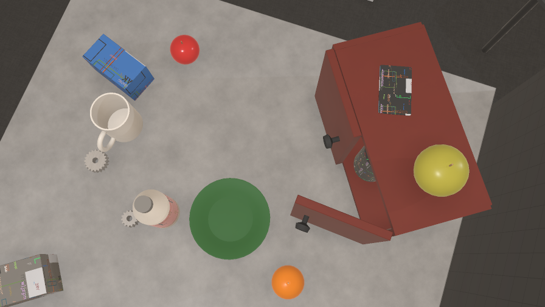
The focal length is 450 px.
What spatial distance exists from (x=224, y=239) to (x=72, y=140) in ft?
1.299

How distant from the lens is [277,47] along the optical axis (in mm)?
1030

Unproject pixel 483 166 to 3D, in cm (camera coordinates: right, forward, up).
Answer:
(47.8, 103.2, -3.0)

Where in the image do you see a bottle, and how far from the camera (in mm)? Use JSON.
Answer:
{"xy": [156, 209], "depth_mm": 817}

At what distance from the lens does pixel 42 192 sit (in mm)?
960

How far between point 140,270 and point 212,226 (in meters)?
0.168

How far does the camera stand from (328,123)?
0.924 m

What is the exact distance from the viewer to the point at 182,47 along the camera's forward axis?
3.175 feet

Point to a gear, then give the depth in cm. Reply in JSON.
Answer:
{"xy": [127, 219], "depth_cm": 93.3}

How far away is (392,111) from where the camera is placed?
0.752 meters

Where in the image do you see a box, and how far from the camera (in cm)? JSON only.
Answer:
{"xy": [118, 67], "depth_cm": 94.4}

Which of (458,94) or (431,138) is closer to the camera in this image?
(431,138)

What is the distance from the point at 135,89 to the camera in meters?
0.972

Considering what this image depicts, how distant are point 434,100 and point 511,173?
0.262m

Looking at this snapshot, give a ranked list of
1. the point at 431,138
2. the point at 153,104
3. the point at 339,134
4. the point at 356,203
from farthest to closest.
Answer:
the point at 153,104, the point at 356,203, the point at 339,134, the point at 431,138

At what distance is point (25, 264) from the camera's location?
2.815 ft

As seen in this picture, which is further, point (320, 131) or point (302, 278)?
point (320, 131)

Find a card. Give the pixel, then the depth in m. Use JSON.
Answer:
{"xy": [395, 90], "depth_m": 0.760}

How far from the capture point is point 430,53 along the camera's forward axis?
30.52 inches

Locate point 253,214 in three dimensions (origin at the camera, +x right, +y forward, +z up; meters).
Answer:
(-0.040, 0.942, -0.125)

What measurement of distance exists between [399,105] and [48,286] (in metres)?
0.724
